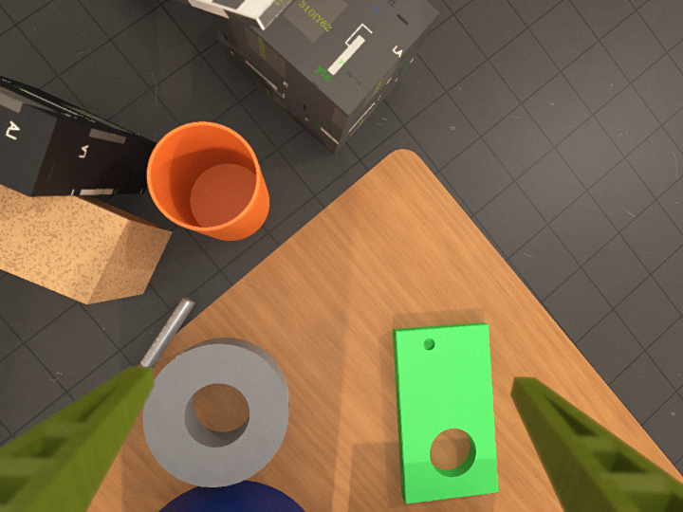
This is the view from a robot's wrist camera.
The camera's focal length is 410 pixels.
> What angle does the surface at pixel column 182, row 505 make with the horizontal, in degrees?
88
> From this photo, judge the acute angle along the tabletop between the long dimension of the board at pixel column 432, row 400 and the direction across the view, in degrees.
87
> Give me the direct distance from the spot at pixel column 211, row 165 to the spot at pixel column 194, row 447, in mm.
145
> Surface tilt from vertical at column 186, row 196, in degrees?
1
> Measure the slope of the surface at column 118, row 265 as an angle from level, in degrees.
90
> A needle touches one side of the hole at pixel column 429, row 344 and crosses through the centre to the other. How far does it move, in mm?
7
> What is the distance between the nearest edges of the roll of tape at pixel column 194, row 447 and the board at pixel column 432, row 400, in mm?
61
